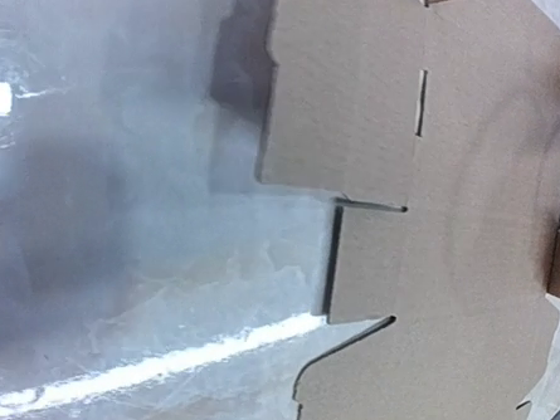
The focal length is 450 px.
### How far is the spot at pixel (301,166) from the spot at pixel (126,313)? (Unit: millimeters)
They're about 77mm apart.

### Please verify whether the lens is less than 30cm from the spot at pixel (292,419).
yes

